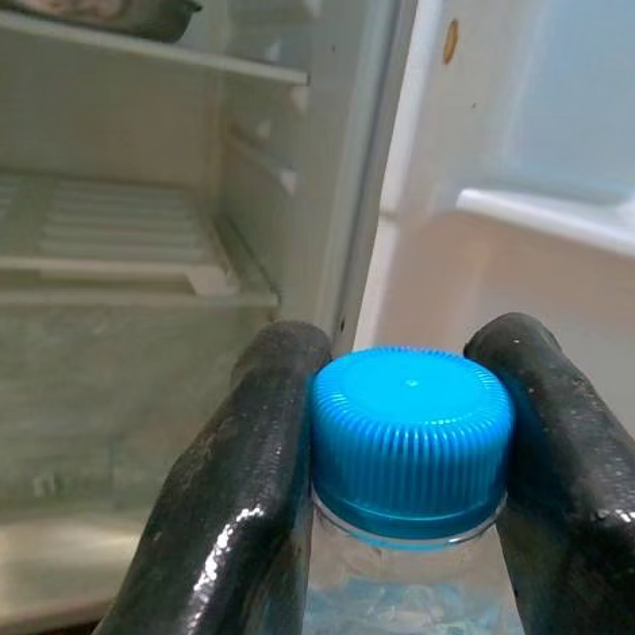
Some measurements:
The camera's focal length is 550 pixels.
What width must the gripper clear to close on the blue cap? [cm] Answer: Roughly 2.5 centimeters.
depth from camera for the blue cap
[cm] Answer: Roughly 6.6 centimeters.
